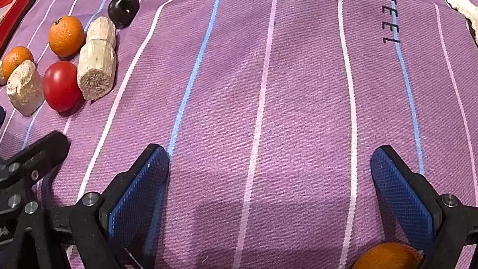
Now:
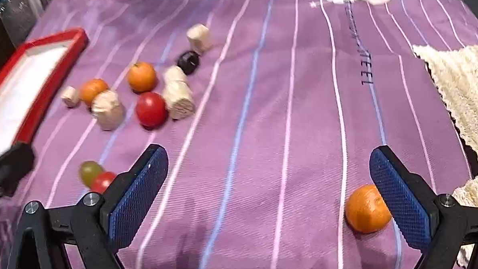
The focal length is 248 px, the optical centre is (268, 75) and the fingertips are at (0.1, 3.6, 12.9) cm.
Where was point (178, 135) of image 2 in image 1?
[94, 123]
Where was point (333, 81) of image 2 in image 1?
[339, 34]
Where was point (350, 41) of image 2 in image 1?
out of view
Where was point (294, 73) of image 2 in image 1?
[275, 20]
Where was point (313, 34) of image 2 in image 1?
out of view
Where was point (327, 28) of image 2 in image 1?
out of view
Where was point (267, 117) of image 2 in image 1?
[225, 97]
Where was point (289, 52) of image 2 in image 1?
out of view
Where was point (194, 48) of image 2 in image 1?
out of view
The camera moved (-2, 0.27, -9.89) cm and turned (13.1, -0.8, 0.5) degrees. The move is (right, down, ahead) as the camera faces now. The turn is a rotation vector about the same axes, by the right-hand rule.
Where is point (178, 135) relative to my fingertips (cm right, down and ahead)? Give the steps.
Same point in image 1: (94, 123)
Lens distortion: too large to triangulate
Estimated depth ≈ 20.7 cm
Right of the camera ≈ -8.1 cm
Down from the camera ≈ 5.3 cm
From the fingertips = (right, down, depth) - fingertips = (-8.1, 5.3, 20.7) - (0.1, 3.6, 12.9) = (-8.2, 1.7, 7.8) cm
Between the fingers? no
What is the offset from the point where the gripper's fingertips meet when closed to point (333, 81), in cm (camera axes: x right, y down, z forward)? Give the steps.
Same point in image 1: (339, 34)
Lens distortion: small
Without the rotation = (339, 34) rotated by (-13.1, 0.8, -0.5) degrees = (342, 90)
Shift in x = 342 - 333 = 9 px, too small to triangulate
Estimated depth ≈ 25.2 cm
Right of the camera = (x - centre x) * depth / focal length = (333 - 268) * 25.2 / 248 = 6.6 cm
Down from the camera = (y - centre y) * depth / focal length = (81 - 75) * 25.2 / 248 = 0.6 cm
From the fingertips = (right, down, depth) - fingertips = (6.6, 0.6, 25.2) - (0.1, 3.6, 12.9) = (6.5, -3.0, 12.3) cm
Between the fingers? no
